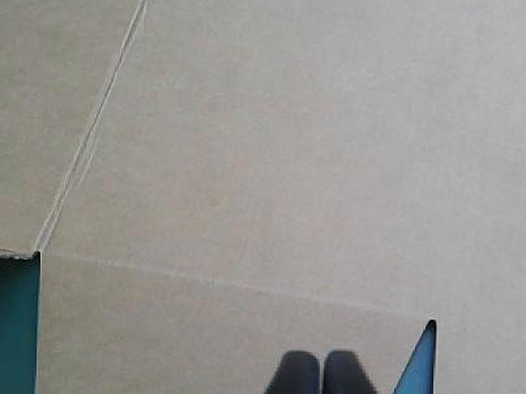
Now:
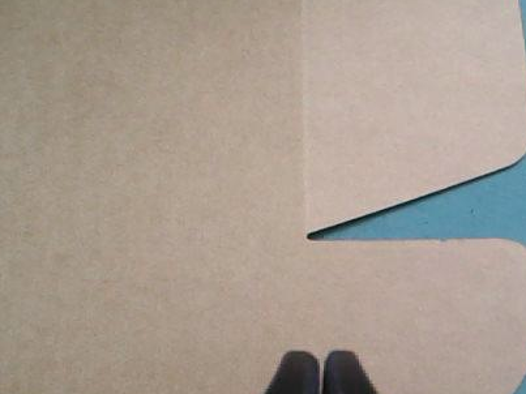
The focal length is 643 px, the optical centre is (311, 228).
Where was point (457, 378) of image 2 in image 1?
out of view
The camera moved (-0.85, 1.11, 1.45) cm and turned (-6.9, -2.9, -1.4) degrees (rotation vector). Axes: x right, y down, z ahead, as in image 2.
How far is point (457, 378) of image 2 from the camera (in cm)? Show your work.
Same point in image 1: out of view, so can't triangulate
Estimated depth: about 24.5 cm
